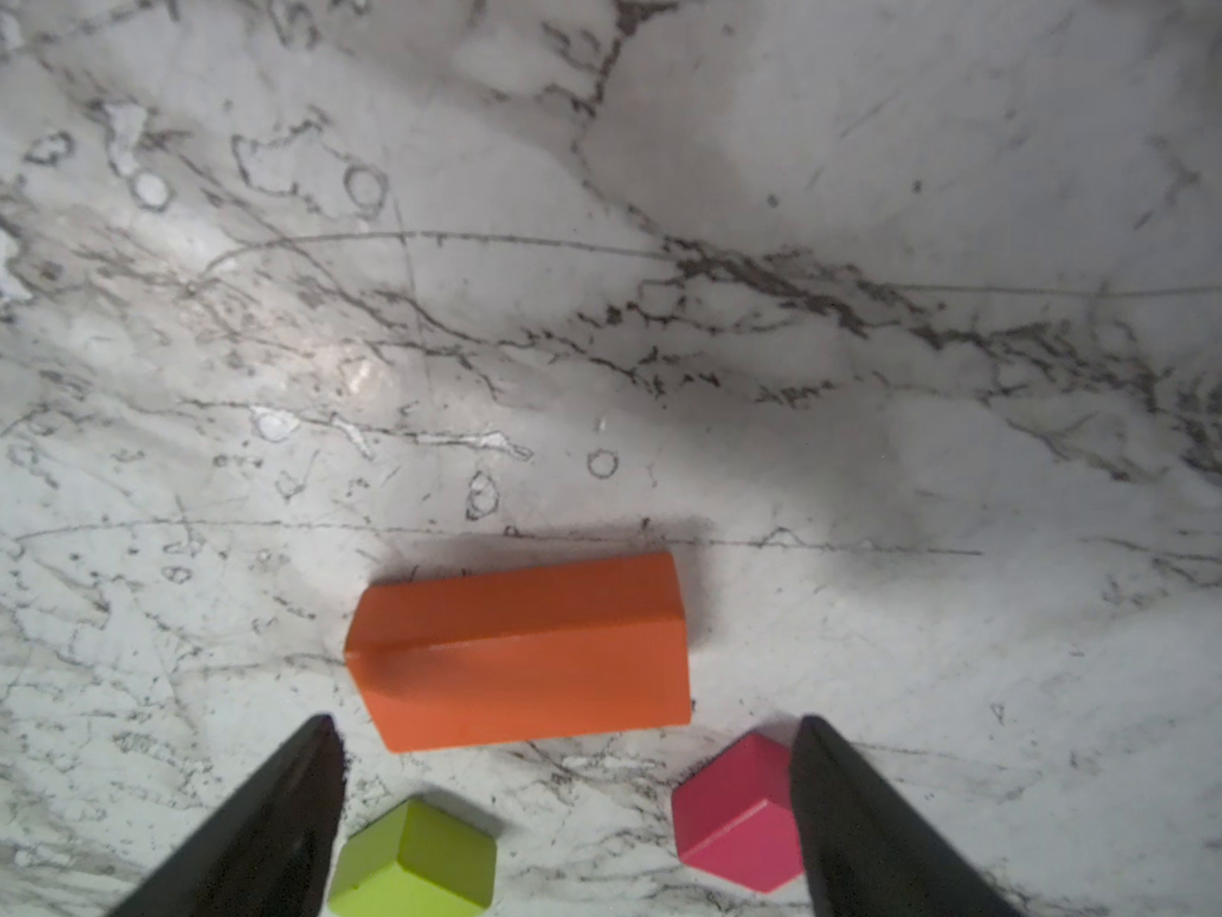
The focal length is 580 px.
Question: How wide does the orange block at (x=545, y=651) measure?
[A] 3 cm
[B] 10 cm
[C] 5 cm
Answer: [A]

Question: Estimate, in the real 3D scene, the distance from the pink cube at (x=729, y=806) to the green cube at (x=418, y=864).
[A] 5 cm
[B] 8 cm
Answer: [B]

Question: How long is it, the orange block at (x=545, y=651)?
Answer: 6 cm.

